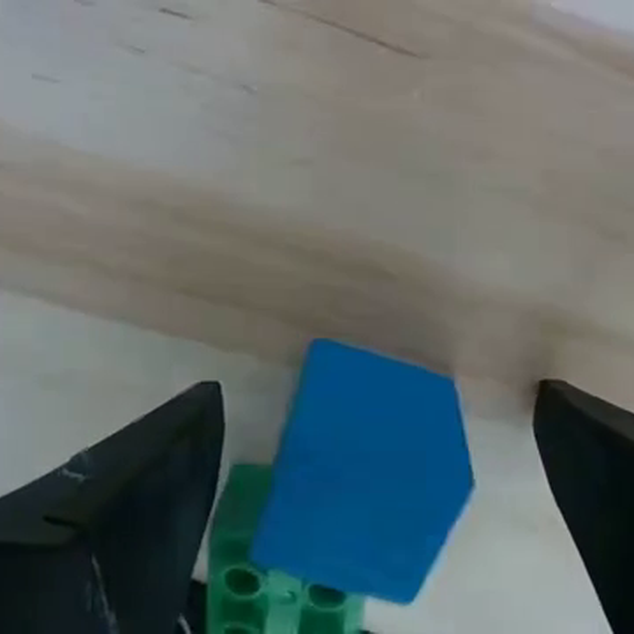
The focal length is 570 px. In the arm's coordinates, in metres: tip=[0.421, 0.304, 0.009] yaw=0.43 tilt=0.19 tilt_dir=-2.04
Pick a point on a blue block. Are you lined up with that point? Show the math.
Blue block: pixel (370, 469)
Going straight down, the gripper lands at: (395, 412)
Offset right in the image ≈ -0.003 m
Offset up in the image ≈ 0.000 m
Image right, in the arm's axes = (cos(yaw), sin(yaw)) = (cos(0.43), sin(0.43)) = (0.909, 0.417)
Image up, in the arm's axes = (-sin(yaw), cos(yaw)) = (-0.417, 0.909)
Move = offset right * image right + offset up * image up = -0.003 * (0.909, 0.417) + 0.000 * (-0.417, 0.909) = (-0.003, -0.001) m
New position = tip + move = (0.421, 0.304) + (-0.003, -0.001) = (0.418, 0.303) m
Length of the move = sqrt((-0.003)^2 + (-0.001)^2) = 0.003 m
Lined up (within 0.02 m)? 0.003 < 0.02, so yes
